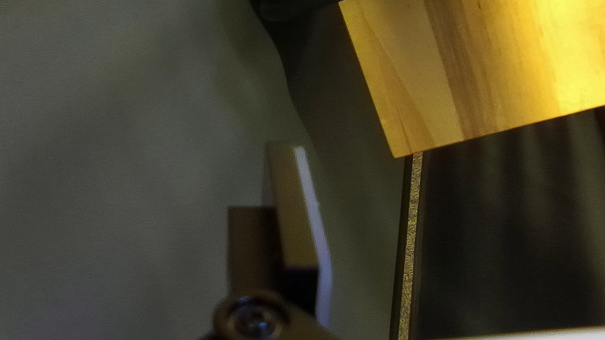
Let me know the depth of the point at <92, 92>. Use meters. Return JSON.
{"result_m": 0.431}
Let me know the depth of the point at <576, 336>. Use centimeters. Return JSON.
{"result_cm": 8.3}
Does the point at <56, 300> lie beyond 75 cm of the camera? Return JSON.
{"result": false}
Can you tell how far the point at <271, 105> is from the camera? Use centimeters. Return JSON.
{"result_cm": 62.3}
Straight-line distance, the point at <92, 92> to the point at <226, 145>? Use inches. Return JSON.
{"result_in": 5.1}
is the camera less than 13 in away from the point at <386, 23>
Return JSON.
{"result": false}
